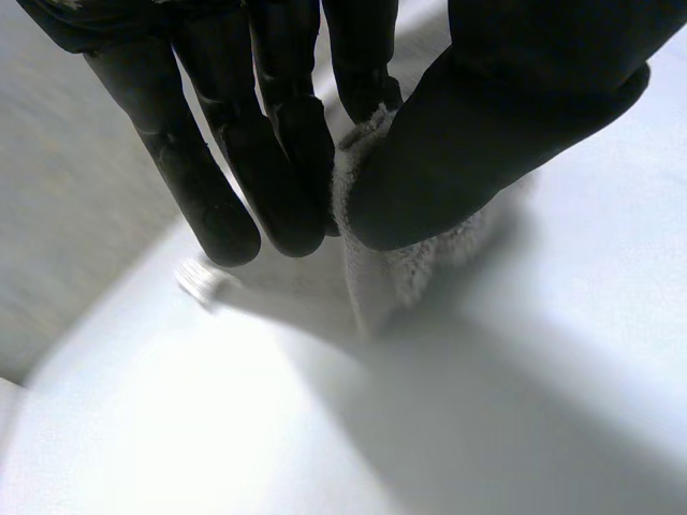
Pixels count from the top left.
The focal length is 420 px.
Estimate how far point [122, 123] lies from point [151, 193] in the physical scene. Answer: 10.4 cm
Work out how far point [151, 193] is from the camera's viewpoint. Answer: 63.4 cm
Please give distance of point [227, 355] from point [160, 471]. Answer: 8.6 cm
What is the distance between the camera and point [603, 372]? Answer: 18.3 cm
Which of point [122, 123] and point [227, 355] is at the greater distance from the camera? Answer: point [122, 123]
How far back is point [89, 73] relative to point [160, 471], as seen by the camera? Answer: 28.2 cm
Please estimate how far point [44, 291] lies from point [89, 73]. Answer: 31.1 cm
